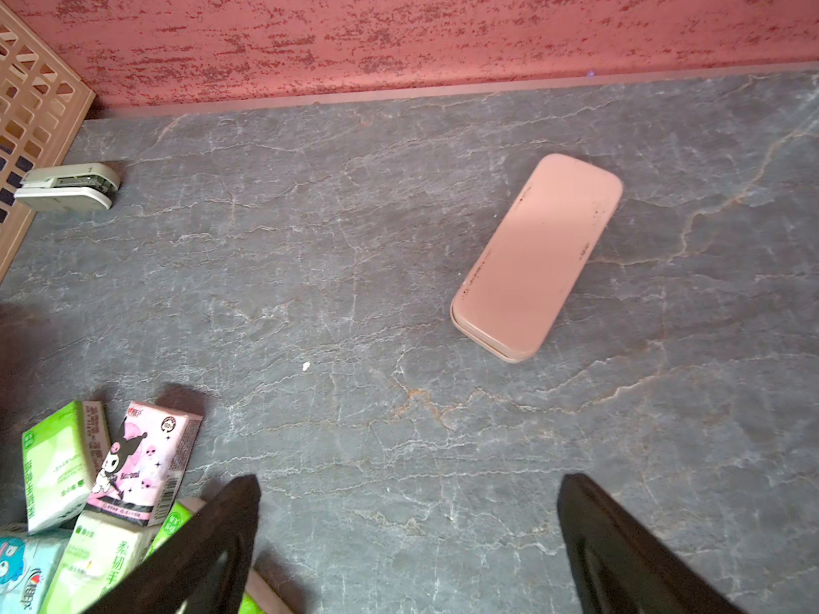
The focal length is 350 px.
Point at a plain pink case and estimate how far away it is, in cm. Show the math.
Pixel: (538, 255)
Endpoints: (496, 230), (577, 278)
Size in the image = sqrt((577 - 496)**2 + (278 - 230)**2) = 94 px
True size ~ 6.9 cm
Depth = focal length * true size / size in the image = 350 * 6.9 / 94 = 25.7 cm
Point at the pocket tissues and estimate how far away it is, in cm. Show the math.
Pixel: (132, 467)
Endpoints: (109, 450), (182, 476)
Size in the image = sqrt((182 - 109)**2 + (476 - 450)**2) = 77 px
True size ~ 5.6 cm
Depth = focal length * true size / size in the image = 350 * 5.6 / 77 = 25.5 cm
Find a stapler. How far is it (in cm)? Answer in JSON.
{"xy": [70, 185], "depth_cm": 37.3}
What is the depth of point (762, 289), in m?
0.257
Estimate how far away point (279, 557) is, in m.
0.245
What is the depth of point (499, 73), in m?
0.388
